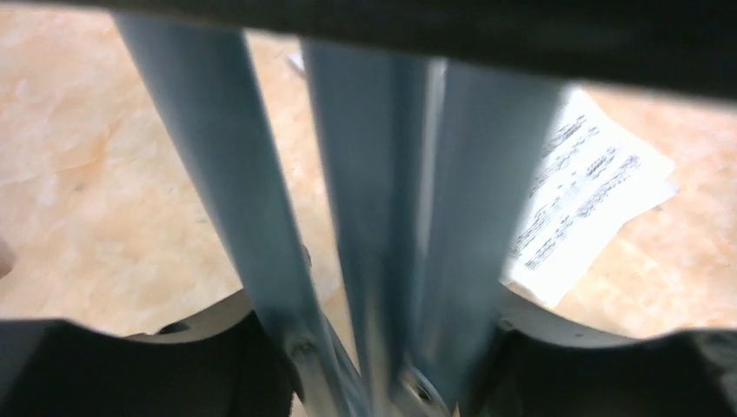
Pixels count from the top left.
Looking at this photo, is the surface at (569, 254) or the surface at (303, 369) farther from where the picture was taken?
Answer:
the surface at (569, 254)
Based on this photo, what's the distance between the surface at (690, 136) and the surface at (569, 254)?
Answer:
0.216 m
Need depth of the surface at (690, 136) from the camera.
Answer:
0.367 m
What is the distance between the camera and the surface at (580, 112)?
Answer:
0.357 m
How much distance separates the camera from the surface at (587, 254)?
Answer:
0.280 m
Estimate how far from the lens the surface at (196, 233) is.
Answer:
0.243 m
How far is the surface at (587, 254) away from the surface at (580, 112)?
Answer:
0.152 m
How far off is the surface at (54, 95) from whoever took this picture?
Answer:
0.275 m
